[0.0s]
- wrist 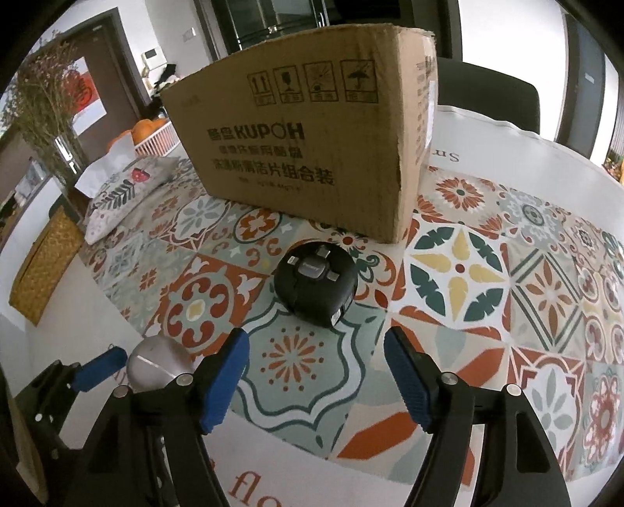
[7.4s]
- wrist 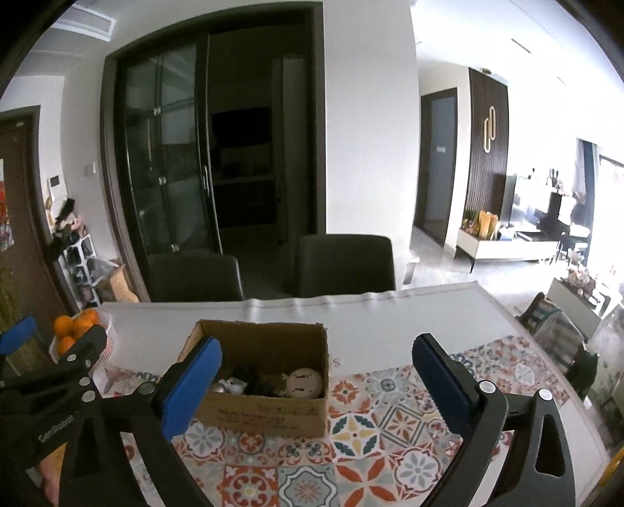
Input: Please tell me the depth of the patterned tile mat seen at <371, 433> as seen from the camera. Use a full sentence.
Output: Along the camera's viewing axis, the patterned tile mat seen at <371, 433> is 13.6 inches out.
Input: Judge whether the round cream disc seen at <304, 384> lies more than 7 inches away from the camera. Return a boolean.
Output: true
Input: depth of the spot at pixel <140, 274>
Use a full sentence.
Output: The camera sees the spot at pixel <140, 274> at a depth of 62.5 inches.
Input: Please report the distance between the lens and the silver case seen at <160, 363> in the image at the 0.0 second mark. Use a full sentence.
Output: The range from the camera to the silver case seen at <160, 363> in the image at the 0.0 second mark is 4.8 inches.
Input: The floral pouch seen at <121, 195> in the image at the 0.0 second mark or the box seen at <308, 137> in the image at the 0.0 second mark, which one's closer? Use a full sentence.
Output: In the depth comparison of the box seen at <308, 137> in the image at the 0.0 second mark and the floral pouch seen at <121, 195> in the image at the 0.0 second mark, the closer one is the box.
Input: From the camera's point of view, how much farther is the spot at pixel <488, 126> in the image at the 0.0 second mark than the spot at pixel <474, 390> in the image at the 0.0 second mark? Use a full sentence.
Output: From the camera, the spot at pixel <488, 126> in the image at the 0.0 second mark is more distant than the spot at pixel <474, 390> in the image at the 0.0 second mark by 9.4 inches.
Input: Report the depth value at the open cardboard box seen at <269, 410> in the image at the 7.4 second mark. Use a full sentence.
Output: The open cardboard box seen at <269, 410> in the image at the 7.4 second mark sits 11.3 inches from the camera.
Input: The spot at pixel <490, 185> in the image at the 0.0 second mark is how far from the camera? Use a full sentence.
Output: The spot at pixel <490, 185> in the image at the 0.0 second mark has a depth from the camera of 8.1 inches.
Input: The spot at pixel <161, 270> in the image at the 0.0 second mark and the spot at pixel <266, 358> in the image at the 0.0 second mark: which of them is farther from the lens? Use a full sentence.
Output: Seen from the camera, of the spot at pixel <161, 270> in the image at the 0.0 second mark and the spot at pixel <266, 358> in the image at the 0.0 second mark the further one is the spot at pixel <161, 270> in the image at the 0.0 second mark.
